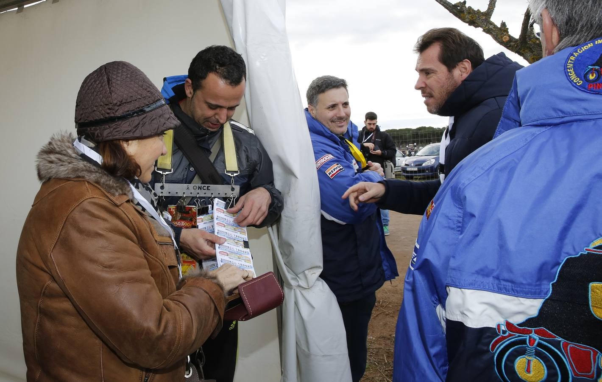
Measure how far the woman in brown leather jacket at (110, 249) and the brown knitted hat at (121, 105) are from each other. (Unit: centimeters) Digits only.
33.7
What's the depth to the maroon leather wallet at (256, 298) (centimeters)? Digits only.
137.0
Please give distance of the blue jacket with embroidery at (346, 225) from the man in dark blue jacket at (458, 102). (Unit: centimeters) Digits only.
67.0
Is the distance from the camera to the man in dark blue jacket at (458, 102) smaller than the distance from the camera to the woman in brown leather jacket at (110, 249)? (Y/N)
N.
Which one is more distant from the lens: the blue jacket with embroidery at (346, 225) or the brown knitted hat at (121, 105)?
blue jacket with embroidery
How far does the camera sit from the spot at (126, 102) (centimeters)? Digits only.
116.3
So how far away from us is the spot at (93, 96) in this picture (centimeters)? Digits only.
115.9
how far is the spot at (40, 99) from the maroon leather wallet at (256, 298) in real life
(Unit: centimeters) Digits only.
174.3
